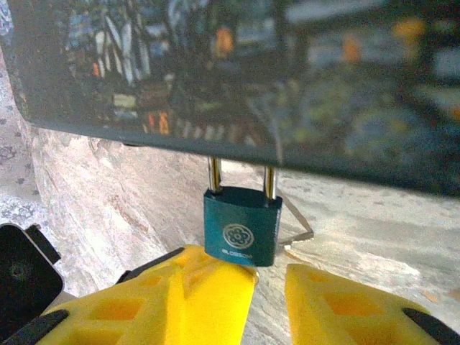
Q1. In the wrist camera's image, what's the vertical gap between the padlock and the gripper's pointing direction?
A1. The end-effector-frame vertical offset from the gripper line to the padlock comes out to 2.0 cm up.

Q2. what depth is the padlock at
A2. In camera coordinates, the padlock has a depth of 9.2 cm.

